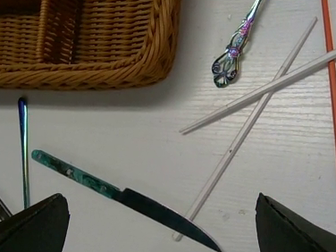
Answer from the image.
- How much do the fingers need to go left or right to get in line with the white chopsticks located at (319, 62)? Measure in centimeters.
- 12.4 cm right
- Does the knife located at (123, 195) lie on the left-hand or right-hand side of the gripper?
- left
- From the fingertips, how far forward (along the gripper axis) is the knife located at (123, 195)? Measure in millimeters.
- about 113 mm
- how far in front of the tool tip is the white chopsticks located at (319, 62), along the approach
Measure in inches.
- about 6.6 in
